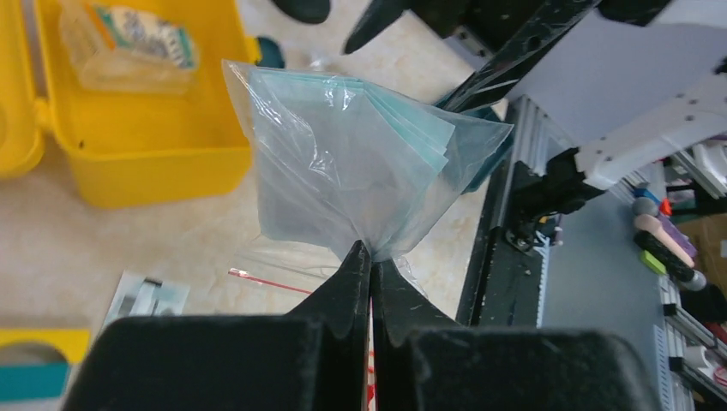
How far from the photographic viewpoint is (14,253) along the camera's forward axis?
12.14 inches

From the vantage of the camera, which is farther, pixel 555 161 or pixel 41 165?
pixel 555 161

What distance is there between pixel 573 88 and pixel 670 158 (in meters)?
0.776

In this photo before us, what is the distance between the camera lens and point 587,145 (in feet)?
1.830

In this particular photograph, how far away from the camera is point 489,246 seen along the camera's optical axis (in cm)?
62.1

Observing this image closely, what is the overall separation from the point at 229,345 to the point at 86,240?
1.292 ft

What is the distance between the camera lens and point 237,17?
0.364m

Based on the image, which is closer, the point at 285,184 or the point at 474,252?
the point at 285,184

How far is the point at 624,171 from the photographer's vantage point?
0.523 m

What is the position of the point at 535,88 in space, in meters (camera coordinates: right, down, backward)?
(0.382, -0.270, -0.849)

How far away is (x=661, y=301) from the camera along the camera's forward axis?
2.780 feet

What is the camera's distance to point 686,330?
84.1 cm

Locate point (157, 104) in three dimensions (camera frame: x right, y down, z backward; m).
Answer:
(-0.238, -0.114, -0.412)

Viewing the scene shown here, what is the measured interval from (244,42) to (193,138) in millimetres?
132

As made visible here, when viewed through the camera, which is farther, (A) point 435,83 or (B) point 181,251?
(A) point 435,83

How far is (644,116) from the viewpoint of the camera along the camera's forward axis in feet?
1.607

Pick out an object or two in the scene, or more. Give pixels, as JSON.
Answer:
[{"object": "clear bag", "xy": [351, 163]}]

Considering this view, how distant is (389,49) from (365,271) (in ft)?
2.086
